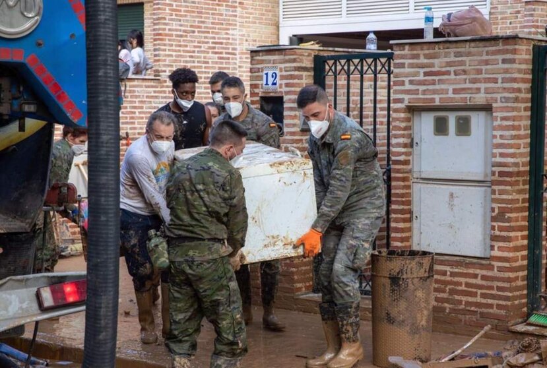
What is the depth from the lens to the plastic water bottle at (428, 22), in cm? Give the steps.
Edges: (429, 6), (428, 39)
True size parallel to the image plane ≈ 30.1 cm
Size in the image = √((429 − 428)² + (39 − 6)²) = 33 px
Focal length ≈ 1000 px
Distance = focal length × true size ÷ size in the image = 1000 × 30.1 ÷ 33 = 912.1 cm
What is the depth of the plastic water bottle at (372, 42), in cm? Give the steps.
Edges: (371, 31), (371, 50)
True size parallel to the image plane ≈ 21.3 cm
Size in the image = 50 − 31 = 19 px
Distance = focal length × true size ÷ size in the image = 1000 × 21.3 ÷ 19 = 1121.1 cm
